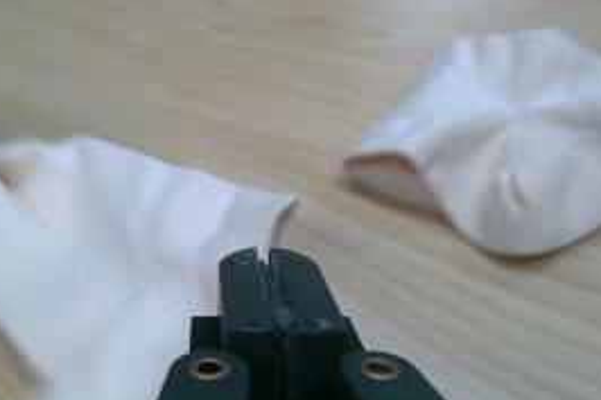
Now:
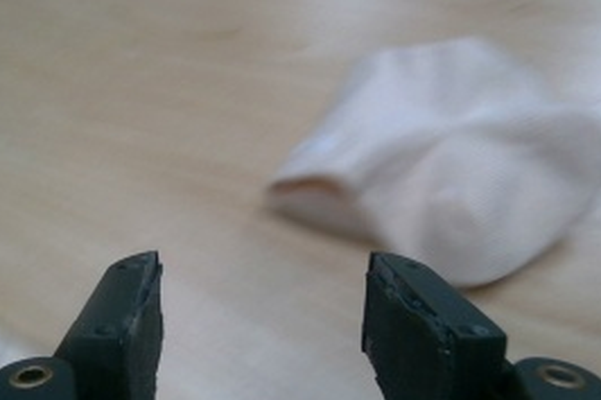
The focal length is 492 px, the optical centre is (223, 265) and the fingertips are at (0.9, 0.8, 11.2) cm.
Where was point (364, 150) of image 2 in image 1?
[434, 131]
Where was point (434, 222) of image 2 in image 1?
[496, 198]
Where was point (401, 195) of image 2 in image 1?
[465, 173]
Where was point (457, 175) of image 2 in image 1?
[520, 156]
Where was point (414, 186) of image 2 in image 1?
[479, 165]
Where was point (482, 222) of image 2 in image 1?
[538, 199]
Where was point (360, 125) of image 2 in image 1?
[433, 108]
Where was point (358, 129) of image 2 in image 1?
[430, 112]
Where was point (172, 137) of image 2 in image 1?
[262, 114]
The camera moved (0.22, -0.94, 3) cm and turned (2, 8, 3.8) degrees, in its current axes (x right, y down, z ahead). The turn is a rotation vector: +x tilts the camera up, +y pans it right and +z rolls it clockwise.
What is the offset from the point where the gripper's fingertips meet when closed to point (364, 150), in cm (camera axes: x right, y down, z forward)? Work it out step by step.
Match in image 1: (434, 131)
Lens distortion: small
Corrected for the turn = (434, 131) rotated by (-2, -8, -3.8) degrees = (347, 144)
Shift in x = 347 - 364 = -17 px
Pixels from centre = 347 - 223 = 124 px
Depth = (focal length · move right - pixels from centre · move ahead) / shift = (492 · 0.22 - 124 · 3) / (-17) = (108.24 - 372) / (-17) = -263.76 / (-17) = 15.5 cm
Right of the camera = (x - centre x) · depth / focal length = (364 - 223) · 15.5 / 492 = 4.4 cm
Down from the camera = (y - centre y) · depth / focal length = (150 - 265) · 15.5 / 492 = -3.6 cm
From the fingertips = (right, down, depth) - fingertips = (4.4, -3.6, 15.5) - (0.9, 0.8, 11.2) = (3.5, -4.4, 4.3) cm
Between the fingers? no
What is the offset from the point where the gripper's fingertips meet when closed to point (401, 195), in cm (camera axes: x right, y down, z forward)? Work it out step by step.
Match in image 1: (465, 173)
Lens distortion: small
Corrected for the turn = (465, 173) rotated by (-2, -8, -3.8) degrees = (378, 183)
Shift in x = 378 - 401 = -23 px
Pixels from centre = 378 - 223 = 155 px
Depth = (focal length · move right - pixels from centre · move ahead) / shift = (492 · 0.22 - 155 · 3) / (-23) = (108.24 - 465) / (-23) = -356.76 / (-23) = 15.5 cm
Right of the camera = (x - centre x) · depth / focal length = (401 - 223) · 15.5 / 492 = 5.6 cm
Down from the camera = (y - centre y) · depth / focal length = (195 - 265) · 15.5 / 492 = -2.2 cm
From the fingertips = (right, down, depth) - fingertips = (5.6, -2.2, 15.5) - (0.9, 0.8, 11.2) = (4.7, -3.0, 4.3) cm
Between the fingers? no
